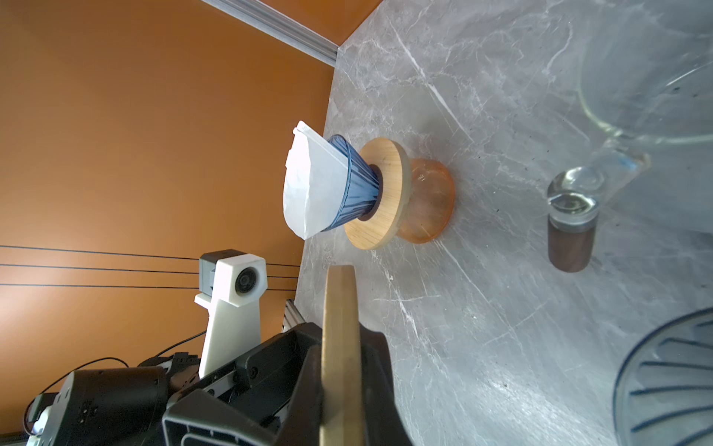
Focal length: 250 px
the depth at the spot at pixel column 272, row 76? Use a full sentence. From the lens, the spot at pixel column 272, row 76 is about 700 mm away.
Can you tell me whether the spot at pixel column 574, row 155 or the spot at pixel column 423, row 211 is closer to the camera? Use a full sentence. Depth-wise, of the spot at pixel column 574, row 155 and the spot at pixel column 423, row 211, the nearer is the spot at pixel column 574, row 155.
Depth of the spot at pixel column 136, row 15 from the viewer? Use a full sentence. In camera coordinates, the spot at pixel column 136, row 15 has a depth of 564 mm.
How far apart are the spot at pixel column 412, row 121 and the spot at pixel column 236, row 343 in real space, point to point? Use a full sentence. The straight-line distance between the spot at pixel column 412, row 121 and the spot at pixel column 236, row 343 is 355 mm.
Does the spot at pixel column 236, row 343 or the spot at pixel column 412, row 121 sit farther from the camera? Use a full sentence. As for the spot at pixel column 236, row 343 and the spot at pixel column 412, row 121, the farther away is the spot at pixel column 412, row 121.
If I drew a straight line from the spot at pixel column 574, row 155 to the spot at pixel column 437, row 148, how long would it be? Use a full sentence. The estimated distance from the spot at pixel column 437, row 148 to the spot at pixel column 574, row 155 is 151 mm.
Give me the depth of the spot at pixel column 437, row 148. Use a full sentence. Looking through the camera, the spot at pixel column 437, row 148 is about 336 mm away.
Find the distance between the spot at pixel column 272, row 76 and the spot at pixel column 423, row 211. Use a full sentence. The real-world distance between the spot at pixel column 272, row 76 and the spot at pixel column 423, row 211 is approximately 597 mm.
